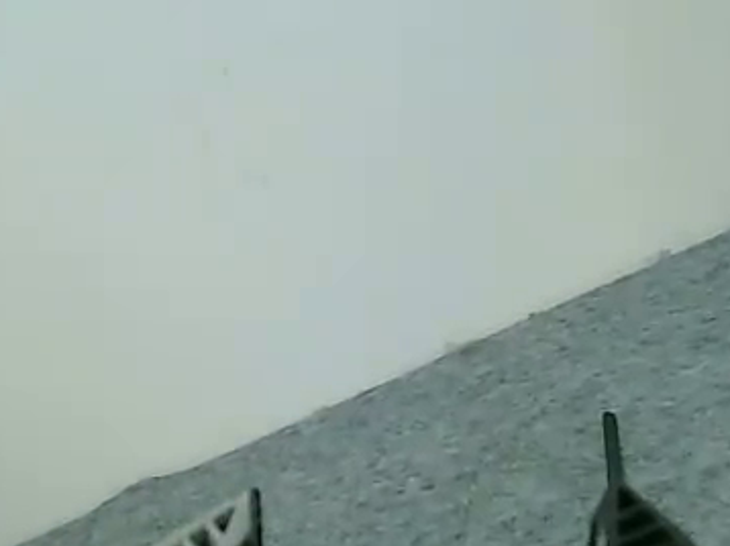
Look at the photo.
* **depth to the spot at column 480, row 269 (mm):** 489
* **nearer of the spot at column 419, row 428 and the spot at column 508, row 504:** spot at column 508, row 504
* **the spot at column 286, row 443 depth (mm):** 477
